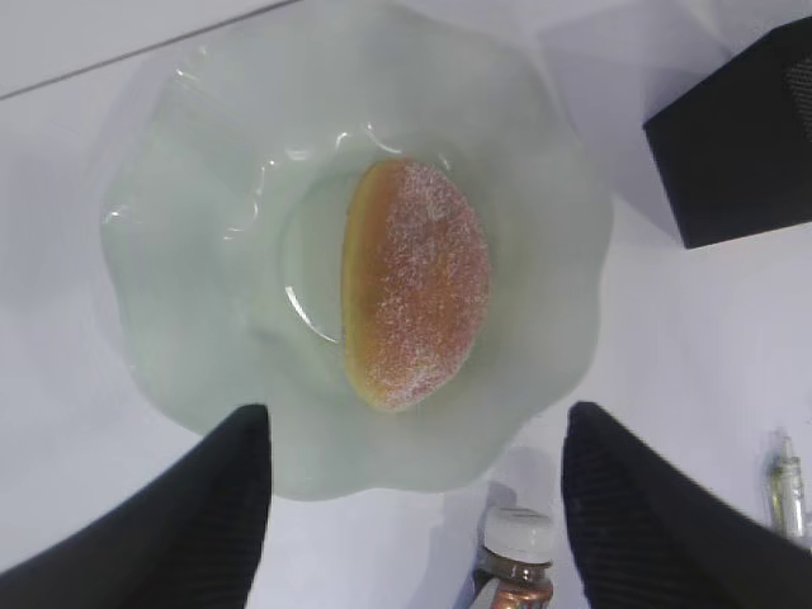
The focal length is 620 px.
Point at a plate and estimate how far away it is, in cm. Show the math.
Position in the image: (165, 227)
Opposite edges: (107, 263), (611, 230)
Apparent size = √((611 - 107)² + (263 - 230)²) = 505 px
Actual size ≈ 23.0 cm
Depth = focal length · actual size / apparent size = 620 · 23.0 / 505 = 28.2 cm
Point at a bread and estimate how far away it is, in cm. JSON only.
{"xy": [416, 281], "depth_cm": 25.8}
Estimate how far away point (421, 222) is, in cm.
26.4
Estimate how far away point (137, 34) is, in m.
0.317
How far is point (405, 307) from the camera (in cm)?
25.8
